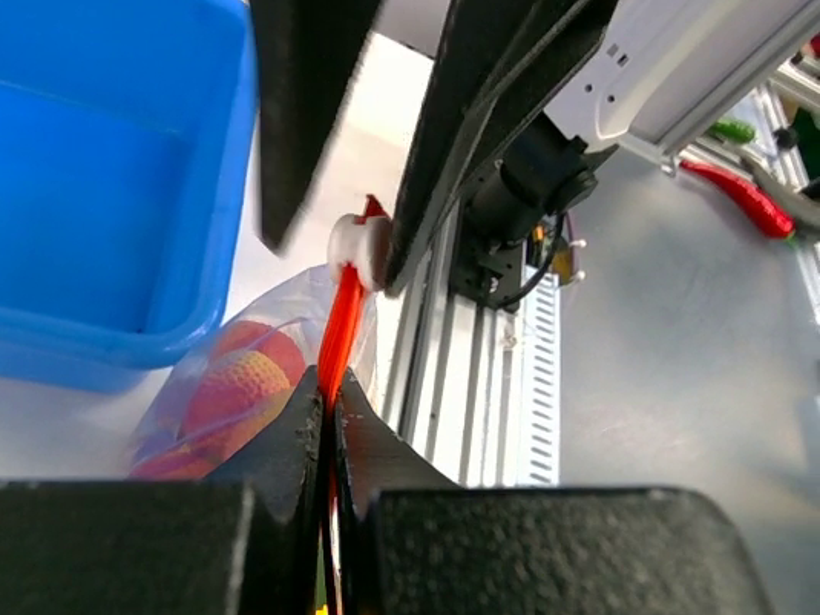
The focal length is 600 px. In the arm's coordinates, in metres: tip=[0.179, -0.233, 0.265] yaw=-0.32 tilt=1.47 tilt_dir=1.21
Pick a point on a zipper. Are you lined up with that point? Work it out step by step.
Zipper: at (341, 319)
Going straight down, the gripper lands at: (327, 379)
Offset right in the image ≈ -0.005 m (measured parallel to the ground, though from here the point appears right of the landing spot)
Offset up in the image ≈ 0.002 m
Image right, in the arm's axes = (cos(yaw), sin(yaw)) = (cos(-0.32), sin(-0.32)) = (0.949, -0.315)
Image up, in the arm's axes = (-sin(yaw), cos(yaw)) = (0.315, 0.949)
Move = offset right × image right + offset up × image up = -0.005 × (0.949, -0.315) + 0.002 × (0.315, 0.949) = (-0.004, 0.003) m
Target = tip + move = (0.179, -0.233) + (-0.004, 0.003) = (0.175, -0.230) m
Distance to move = √((-0.004)² + 0.003²) = 0.005 m
Lined up (within 0.02 m)? 0.005 < 0.02, so yes
